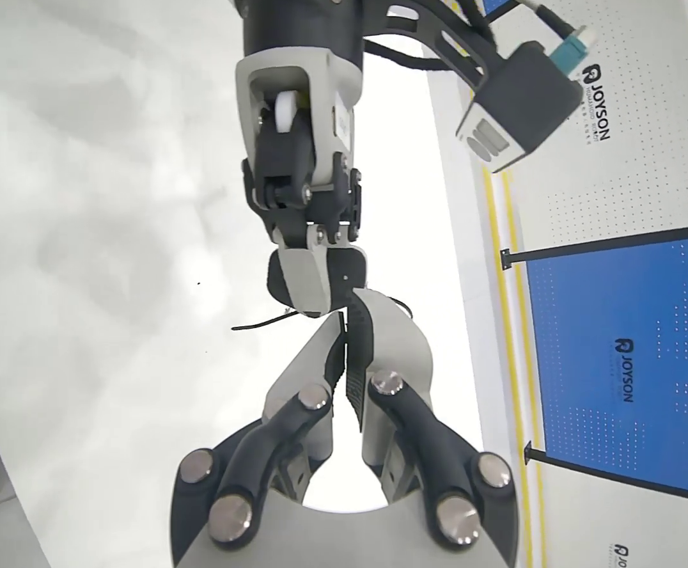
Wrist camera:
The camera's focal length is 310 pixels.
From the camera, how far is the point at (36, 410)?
8.2 in.
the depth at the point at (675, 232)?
44.1 in.
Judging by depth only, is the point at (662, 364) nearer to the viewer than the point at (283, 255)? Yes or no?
No.
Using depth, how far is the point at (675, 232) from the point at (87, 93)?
70.2 in.
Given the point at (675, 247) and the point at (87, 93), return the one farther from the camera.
The point at (675, 247).
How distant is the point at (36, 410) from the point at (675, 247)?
72.3 in.
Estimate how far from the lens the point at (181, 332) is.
10.6 in.
